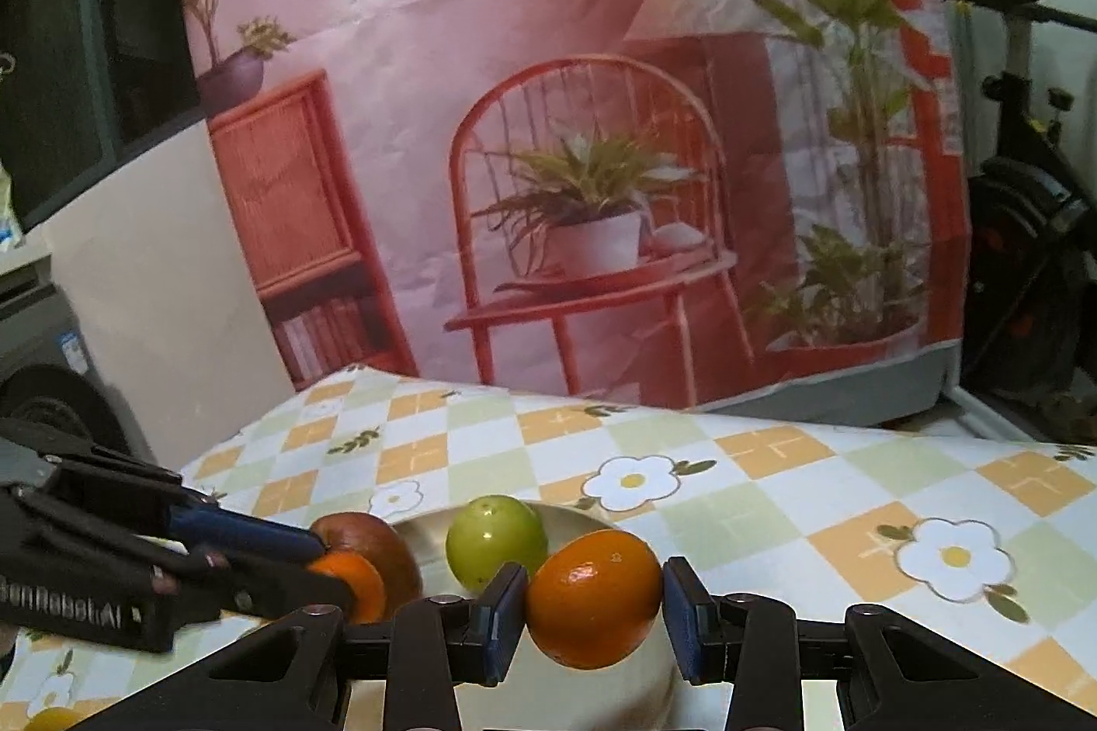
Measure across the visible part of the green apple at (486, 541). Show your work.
Real span ~ 4.5 cm
Edges: (446, 554), (542, 525)
Span in the image = sqrt((542 - 446)**2 + (554 - 525)**2) = 100 px
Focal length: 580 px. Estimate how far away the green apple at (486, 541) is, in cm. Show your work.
Depth = focal length * real span / span in the image = 580 * 4.5 / 100 = 26.1 cm
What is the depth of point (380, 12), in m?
0.61
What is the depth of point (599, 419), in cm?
41.0
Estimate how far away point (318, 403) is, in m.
0.56
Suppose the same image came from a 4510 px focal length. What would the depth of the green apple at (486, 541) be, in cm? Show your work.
Depth = focal length * real span / span in the image = 4510 * 4.5 / 100 = 202.9 cm
